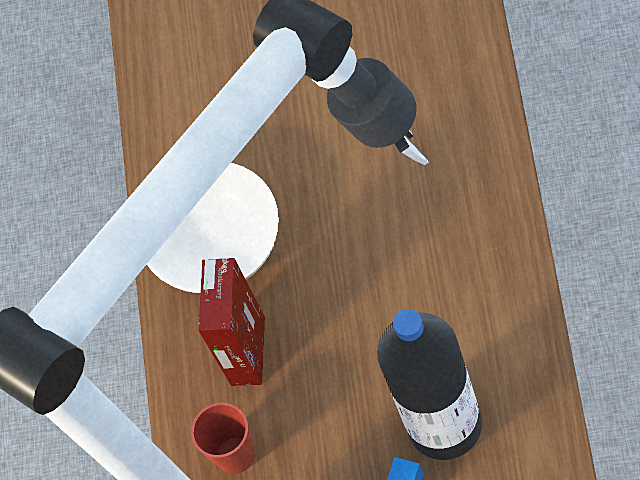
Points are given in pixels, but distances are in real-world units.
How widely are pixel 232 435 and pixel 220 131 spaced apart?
2.255 feet

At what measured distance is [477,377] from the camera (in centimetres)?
256.5

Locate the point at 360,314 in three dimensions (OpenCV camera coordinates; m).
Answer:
(0.049, 0.090, 2.625)

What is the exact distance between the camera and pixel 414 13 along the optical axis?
2.789m

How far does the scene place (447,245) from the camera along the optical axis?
264.3cm

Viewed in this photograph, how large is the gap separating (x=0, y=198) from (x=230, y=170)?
48.45 inches

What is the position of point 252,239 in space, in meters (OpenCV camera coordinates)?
(-0.083, -0.001, 2.687)

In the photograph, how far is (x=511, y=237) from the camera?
2633 millimetres

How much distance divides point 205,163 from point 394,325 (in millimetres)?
395

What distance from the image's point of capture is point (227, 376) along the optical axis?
2587 mm

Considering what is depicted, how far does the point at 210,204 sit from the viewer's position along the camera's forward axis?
2.715 metres

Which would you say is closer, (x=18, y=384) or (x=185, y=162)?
(x=18, y=384)

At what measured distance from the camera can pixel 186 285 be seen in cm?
265.3

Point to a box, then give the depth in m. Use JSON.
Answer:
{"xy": [231, 321], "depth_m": 2.457}

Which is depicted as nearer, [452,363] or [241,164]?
[452,363]

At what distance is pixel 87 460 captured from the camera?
3.595 meters

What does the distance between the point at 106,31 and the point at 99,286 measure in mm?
2126

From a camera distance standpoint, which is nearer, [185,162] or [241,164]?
[185,162]
